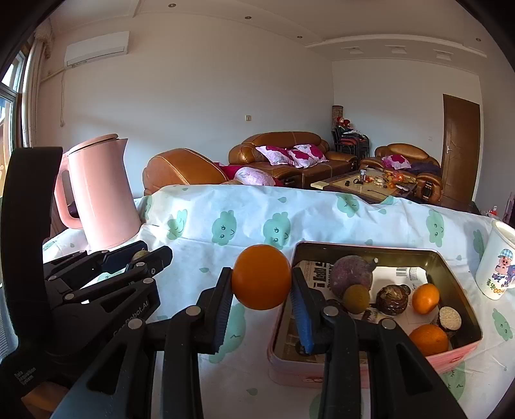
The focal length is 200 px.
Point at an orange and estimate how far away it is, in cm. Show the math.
Position in the image: (261, 271)
Opposite edges: (231, 277), (291, 277)
Apparent span = 291 - 231 = 60 px
Actual span ≈ 3.3 cm
Depth = focal length · actual span / apparent span = 200 · 3.3 / 60 = 11.0 cm
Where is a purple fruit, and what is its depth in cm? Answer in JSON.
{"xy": [351, 269], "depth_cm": 17.9}
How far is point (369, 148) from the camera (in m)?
3.645
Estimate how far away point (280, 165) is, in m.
2.283
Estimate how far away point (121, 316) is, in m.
0.072
